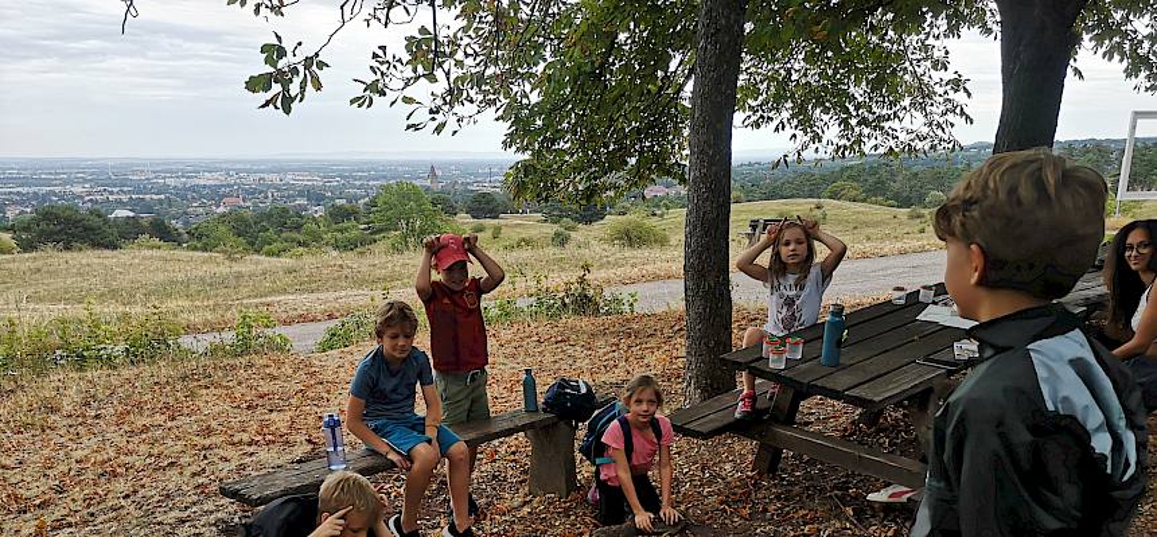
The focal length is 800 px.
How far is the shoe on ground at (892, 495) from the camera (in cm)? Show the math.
Edges: (868, 494), (917, 493)
Actual span ≈ 26.2 cm
Span in the image = √((917 − 868)² + (494 − 493)²) = 49 px
Distance from the camera = focal length × actual span / span in the image = 800 × 26.2 / 49 = 427.8 cm
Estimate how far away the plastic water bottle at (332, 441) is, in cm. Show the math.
Edges: (330, 412), (337, 471)
Actual span ≈ 29.3 cm
Span in the image = √((337 − 330)² + (471 − 412)²) = 59 px
Distance from the camera = focal length × actual span / span in the image = 800 × 29.3 / 59 = 397.3 cm
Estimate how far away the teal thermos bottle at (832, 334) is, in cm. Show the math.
Edges: (838, 303), (829, 366)
Actual span ≈ 33.5 cm
Span in the image = √((838 − 829)² + (366 − 303)²) = 64 px
Distance from the camera = focal length × actual span / span in the image = 800 × 33.5 / 64 = 418.8 cm
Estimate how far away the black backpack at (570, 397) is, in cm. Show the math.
Edges: (542, 402), (600, 402)
Actual span ≈ 34.9 cm
Span in the image = 600 − 542 = 58 px
Distance from the camera = focal length × actual span / span in the image = 800 × 34.9 / 58 = 481.4 cm
